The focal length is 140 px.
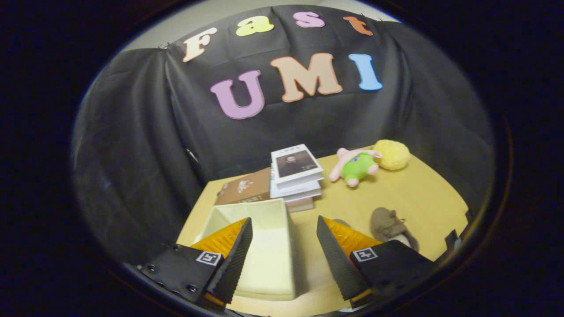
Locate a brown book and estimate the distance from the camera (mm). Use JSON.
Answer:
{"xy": [244, 188], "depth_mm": 567}

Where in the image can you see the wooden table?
[409,198]

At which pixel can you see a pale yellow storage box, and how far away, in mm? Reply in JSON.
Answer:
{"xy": [265, 251], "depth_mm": 341}

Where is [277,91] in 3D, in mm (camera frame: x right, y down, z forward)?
(-45, -470, 723)

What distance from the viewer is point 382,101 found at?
700 millimetres

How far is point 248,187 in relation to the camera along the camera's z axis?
0.564 m

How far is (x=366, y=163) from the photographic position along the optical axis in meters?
0.476

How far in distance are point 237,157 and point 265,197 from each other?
0.537 m

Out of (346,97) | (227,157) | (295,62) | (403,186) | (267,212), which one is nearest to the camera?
(267,212)

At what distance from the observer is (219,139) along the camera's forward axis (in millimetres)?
866

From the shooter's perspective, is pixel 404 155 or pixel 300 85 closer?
pixel 404 155

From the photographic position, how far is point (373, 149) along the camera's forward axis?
619 mm

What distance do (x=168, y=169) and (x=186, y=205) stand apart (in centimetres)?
27.8

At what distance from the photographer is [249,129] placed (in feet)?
2.762

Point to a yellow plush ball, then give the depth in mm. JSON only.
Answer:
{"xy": [391, 154], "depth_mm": 498}

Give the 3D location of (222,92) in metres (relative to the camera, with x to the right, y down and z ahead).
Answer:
(-0.379, -0.496, 0.707)

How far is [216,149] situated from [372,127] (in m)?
1.055

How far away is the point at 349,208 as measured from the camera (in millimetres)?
429

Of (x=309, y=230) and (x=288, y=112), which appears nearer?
(x=309, y=230)

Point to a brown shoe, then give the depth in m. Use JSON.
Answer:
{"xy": [390, 226], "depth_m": 0.255}

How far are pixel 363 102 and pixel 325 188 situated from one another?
660 mm

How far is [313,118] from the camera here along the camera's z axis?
0.804m
